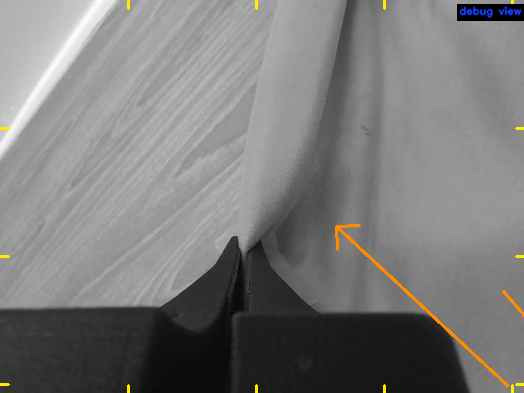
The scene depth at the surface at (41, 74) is 45.9 cm.
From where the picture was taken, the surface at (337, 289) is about 17.7 cm away.
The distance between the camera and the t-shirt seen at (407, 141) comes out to 17.8 cm.
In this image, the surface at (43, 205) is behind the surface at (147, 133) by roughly 7.4 cm.
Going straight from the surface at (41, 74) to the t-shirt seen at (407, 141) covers 47.0 cm.
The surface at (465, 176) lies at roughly 16.2 cm from the camera.
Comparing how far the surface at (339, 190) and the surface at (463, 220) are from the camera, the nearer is the surface at (463, 220).
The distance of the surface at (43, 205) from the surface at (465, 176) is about 41.0 cm.
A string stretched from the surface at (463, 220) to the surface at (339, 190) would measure 5.8 cm.
